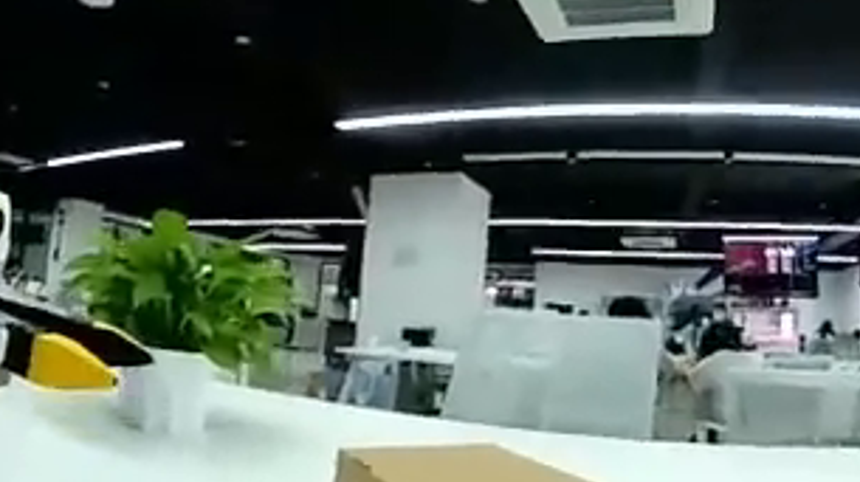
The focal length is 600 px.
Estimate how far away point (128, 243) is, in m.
0.842
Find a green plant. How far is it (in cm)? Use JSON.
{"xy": [190, 294], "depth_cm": 82.8}
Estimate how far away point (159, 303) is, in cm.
81.2
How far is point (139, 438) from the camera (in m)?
0.787
